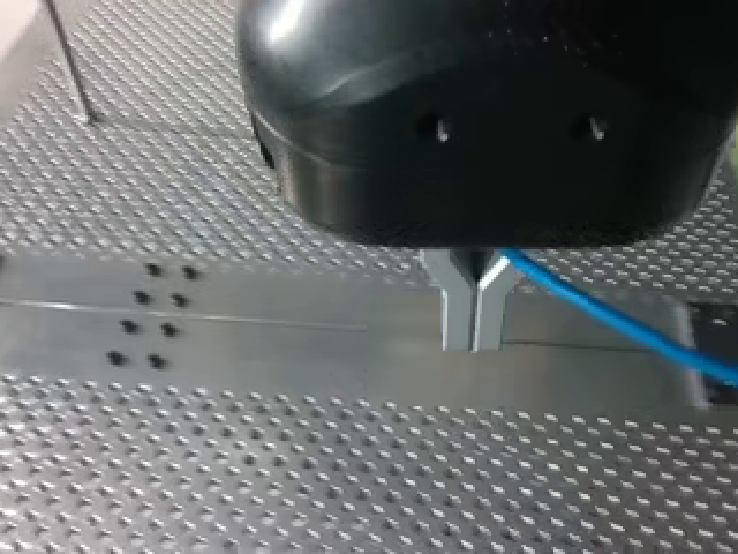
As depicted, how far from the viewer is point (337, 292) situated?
1.926ft

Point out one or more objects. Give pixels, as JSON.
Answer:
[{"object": "cable", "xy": [660, 349]}]

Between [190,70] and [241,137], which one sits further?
[190,70]

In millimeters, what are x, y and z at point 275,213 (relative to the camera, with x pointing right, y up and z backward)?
(-85, 58, -650)

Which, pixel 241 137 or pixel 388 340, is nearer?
pixel 388 340

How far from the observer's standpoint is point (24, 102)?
75.7 cm

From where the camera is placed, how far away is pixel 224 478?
480 millimetres

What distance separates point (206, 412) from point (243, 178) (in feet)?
0.828

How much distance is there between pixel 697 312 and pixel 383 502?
0.305 m

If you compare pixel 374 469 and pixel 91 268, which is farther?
pixel 91 268

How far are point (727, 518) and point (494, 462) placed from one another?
0.160m

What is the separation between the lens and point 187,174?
2.246 ft

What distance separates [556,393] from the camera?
1.709 ft

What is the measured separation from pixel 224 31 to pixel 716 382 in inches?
25.98

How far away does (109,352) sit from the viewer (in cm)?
54.9

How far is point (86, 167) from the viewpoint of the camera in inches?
27.21

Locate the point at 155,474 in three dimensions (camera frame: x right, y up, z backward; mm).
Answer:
(-144, -133, -483)

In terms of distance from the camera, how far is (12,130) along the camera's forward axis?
72.6 centimetres
